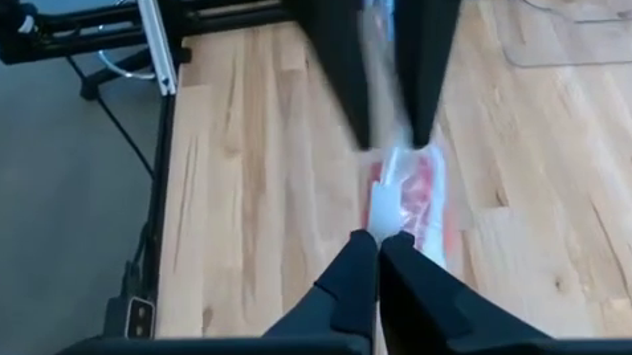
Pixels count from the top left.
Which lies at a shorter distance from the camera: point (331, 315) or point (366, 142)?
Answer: Point (331, 315).
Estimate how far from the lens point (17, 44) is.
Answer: 672 mm.
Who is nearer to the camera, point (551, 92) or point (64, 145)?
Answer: Point (551, 92).
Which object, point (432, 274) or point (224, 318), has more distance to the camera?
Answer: Point (224, 318).
